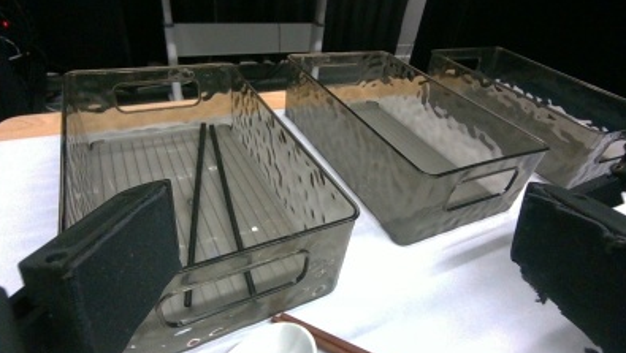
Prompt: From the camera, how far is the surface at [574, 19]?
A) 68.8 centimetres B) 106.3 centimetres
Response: B) 106.3 centimetres

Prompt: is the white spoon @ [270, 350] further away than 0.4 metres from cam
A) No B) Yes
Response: A) No

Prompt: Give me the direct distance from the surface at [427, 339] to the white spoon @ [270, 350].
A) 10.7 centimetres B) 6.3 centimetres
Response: A) 10.7 centimetres

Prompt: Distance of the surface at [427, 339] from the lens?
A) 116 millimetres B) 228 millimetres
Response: B) 228 millimetres

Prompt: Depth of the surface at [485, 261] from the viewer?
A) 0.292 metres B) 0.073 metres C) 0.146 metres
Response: A) 0.292 metres

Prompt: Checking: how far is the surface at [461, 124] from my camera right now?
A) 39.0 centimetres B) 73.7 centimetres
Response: A) 39.0 centimetres

